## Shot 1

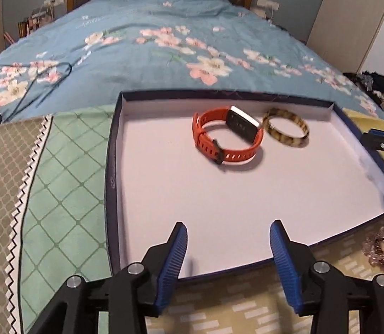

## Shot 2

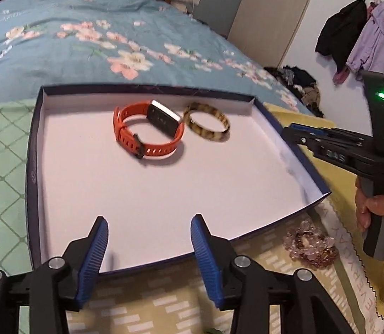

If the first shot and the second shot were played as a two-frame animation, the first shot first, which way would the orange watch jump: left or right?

left

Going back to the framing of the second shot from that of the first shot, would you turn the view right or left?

right

